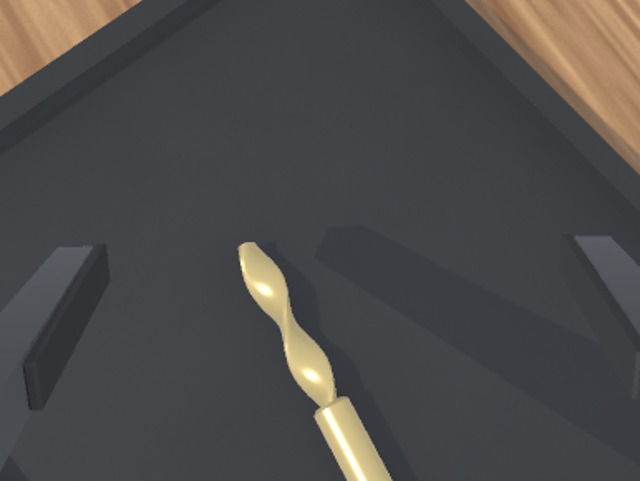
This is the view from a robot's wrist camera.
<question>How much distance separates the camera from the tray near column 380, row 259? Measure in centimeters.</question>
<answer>22.5</answer>
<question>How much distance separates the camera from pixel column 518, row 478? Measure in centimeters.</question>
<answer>21.3</answer>
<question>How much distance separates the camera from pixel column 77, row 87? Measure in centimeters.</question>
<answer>22.8</answer>
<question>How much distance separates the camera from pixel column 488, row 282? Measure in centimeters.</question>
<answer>22.5</answer>
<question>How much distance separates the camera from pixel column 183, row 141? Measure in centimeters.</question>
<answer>22.9</answer>
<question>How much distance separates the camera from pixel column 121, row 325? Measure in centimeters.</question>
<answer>21.6</answer>
